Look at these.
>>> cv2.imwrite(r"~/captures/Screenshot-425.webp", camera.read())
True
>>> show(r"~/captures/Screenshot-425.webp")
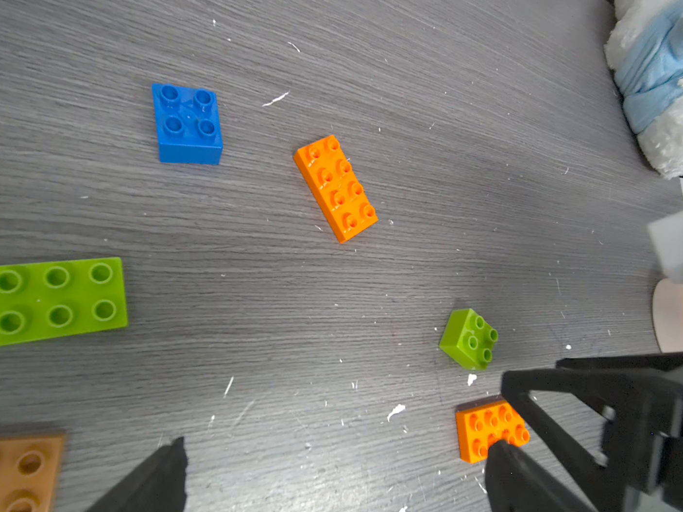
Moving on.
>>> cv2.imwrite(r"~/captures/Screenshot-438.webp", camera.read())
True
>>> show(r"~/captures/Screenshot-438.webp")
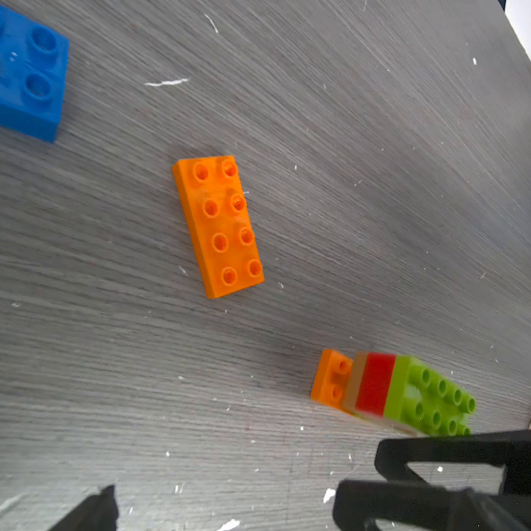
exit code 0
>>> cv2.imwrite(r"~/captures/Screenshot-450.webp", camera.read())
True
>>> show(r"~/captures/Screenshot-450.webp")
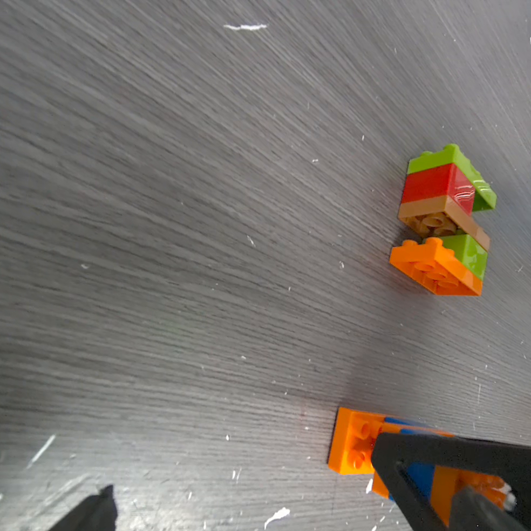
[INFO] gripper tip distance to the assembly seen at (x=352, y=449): 11.2 cm
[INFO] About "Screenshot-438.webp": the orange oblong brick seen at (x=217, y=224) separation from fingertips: 12.9 cm
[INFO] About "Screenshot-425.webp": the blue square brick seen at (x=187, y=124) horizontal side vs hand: Left
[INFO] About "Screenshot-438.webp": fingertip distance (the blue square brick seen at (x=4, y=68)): 16.0 cm
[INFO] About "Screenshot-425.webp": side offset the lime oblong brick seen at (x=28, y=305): Left: 12.8 cm
